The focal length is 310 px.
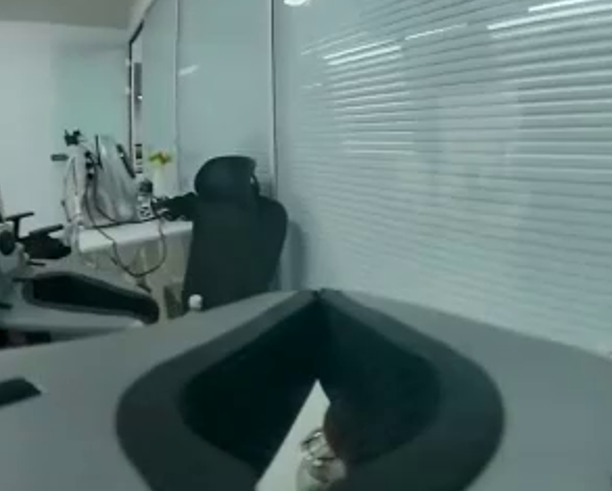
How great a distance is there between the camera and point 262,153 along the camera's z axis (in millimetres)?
1102

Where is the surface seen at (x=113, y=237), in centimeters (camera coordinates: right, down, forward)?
(-83.0, 0.5, 128.9)

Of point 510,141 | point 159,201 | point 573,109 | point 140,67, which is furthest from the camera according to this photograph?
point 140,67

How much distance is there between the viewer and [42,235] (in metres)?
2.02

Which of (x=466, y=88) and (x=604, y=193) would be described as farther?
(x=466, y=88)

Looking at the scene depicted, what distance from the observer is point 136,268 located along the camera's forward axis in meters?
1.36

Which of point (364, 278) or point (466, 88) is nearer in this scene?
point (466, 88)

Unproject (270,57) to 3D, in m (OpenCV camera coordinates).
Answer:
(-0.129, -0.625, 0.926)

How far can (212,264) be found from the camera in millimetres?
1173

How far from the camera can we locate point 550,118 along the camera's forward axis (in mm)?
406

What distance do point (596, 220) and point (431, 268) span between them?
1.146 ft

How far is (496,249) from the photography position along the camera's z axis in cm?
56.2

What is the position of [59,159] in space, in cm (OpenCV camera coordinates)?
(-283.7, -77.8, 301.9)

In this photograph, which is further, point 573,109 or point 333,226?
point 333,226

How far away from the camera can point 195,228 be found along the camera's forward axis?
4.077 ft

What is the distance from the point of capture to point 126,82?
318.9 cm

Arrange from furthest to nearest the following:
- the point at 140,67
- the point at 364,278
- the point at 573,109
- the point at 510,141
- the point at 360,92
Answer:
the point at 140,67 → the point at 364,278 → the point at 360,92 → the point at 510,141 → the point at 573,109

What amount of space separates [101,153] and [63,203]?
0.31 metres

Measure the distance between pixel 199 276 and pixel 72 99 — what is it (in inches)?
130.78

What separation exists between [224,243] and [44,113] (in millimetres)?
3419

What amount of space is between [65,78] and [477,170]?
165.16 inches

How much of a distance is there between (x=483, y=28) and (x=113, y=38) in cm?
421.2

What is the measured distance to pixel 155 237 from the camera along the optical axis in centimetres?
133.8
